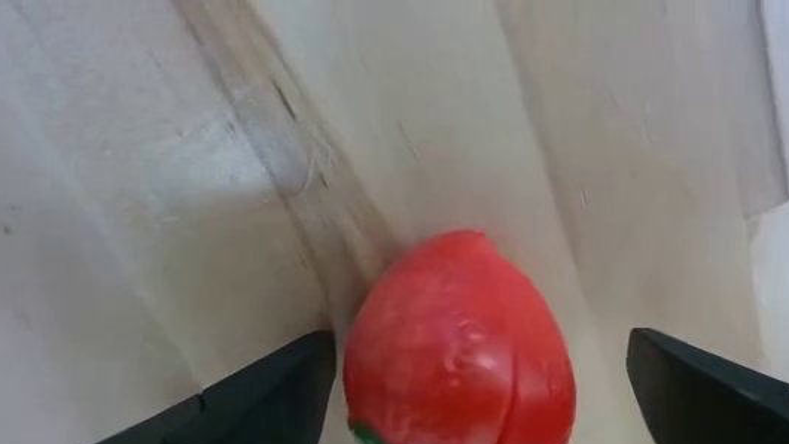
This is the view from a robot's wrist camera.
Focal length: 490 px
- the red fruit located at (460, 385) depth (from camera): 8.1 centimeters
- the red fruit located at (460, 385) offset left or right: left: 0.8 centimeters
